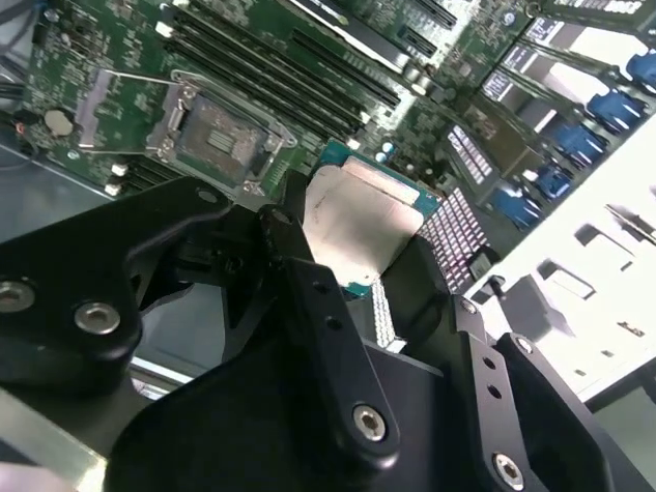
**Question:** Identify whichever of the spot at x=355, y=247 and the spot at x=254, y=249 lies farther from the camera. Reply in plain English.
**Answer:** Of the pair the spot at x=355, y=247 and the spot at x=254, y=249, the one farther out is the spot at x=355, y=247.

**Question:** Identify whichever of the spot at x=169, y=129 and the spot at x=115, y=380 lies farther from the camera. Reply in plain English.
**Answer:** Of the pair the spot at x=169, y=129 and the spot at x=115, y=380, the one farther out is the spot at x=169, y=129.

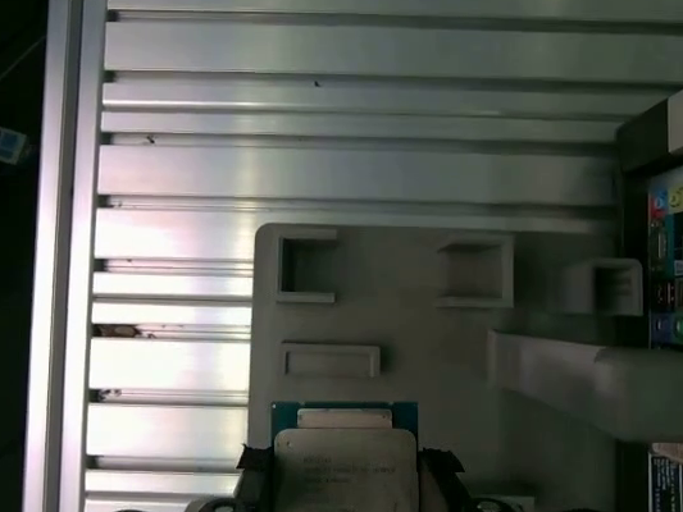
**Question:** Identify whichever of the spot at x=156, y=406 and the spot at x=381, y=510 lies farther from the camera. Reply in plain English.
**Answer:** Of the pair the spot at x=156, y=406 and the spot at x=381, y=510, the one farther out is the spot at x=156, y=406.

